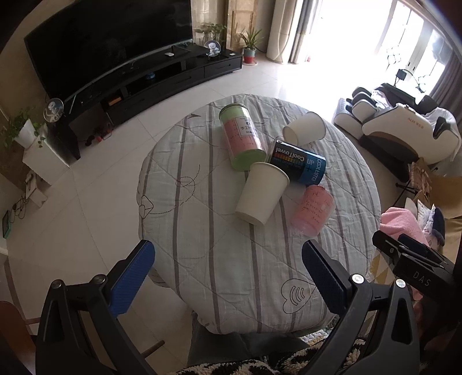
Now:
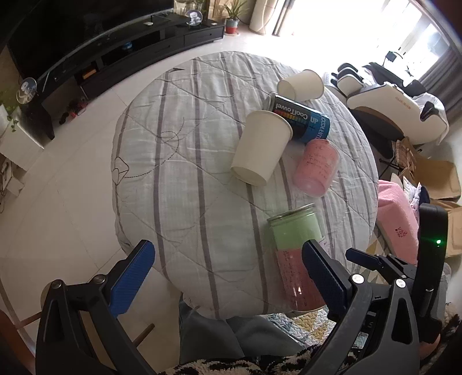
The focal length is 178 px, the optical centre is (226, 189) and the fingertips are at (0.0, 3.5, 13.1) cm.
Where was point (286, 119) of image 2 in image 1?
[284, 164]
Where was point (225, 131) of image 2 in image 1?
[234, 177]
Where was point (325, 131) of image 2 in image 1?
[320, 173]
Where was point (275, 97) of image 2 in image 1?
[276, 143]
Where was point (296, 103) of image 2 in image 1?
[295, 147]
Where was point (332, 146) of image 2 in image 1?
[328, 191]
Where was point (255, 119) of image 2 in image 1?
[255, 171]
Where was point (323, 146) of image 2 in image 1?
[319, 193]
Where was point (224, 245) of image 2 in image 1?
[227, 273]
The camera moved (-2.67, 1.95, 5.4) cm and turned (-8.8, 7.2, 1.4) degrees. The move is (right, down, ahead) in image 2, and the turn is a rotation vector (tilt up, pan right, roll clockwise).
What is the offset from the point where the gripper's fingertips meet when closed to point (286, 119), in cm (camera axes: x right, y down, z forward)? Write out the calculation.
Match in image 1: (284, 164)
Lens distortion: too large to triangulate
Estimated depth ≈ 24.9 cm
Right of the camera ≈ 9.2 cm
Down from the camera ≈ -10.8 cm
From the fingertips = (right, down, depth) - fingertips = (9.2, -10.8, 24.9) - (0.0, 3.5, 13.1) = (9.2, -14.3, 11.8) cm
Would closing now pinch that exact spot? no
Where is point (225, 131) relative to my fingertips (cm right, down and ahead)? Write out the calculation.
Match in image 1: (234, 177)
Lens distortion: too large to triangulate
Estimated depth ≈ 27.4 cm
Right of the camera ≈ -0.2 cm
Down from the camera ≈ -9.4 cm
From the fingertips = (right, down, depth) - fingertips = (-0.2, -9.4, 27.4) - (0.0, 3.5, 13.1) = (-0.2, -12.9, 14.3) cm
Would closing now pinch that exact spot? no
